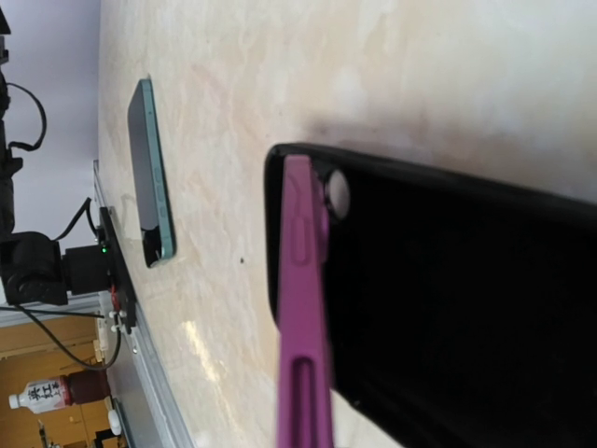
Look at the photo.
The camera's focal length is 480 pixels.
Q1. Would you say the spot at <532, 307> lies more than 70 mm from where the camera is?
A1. yes

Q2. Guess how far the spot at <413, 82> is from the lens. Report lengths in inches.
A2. 4.7 in

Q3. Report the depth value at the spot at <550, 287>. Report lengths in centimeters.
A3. 8.5 cm

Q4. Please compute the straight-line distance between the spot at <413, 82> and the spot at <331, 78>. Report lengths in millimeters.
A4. 38 mm

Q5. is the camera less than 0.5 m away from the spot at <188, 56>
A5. yes

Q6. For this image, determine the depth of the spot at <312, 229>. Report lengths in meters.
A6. 0.101 m

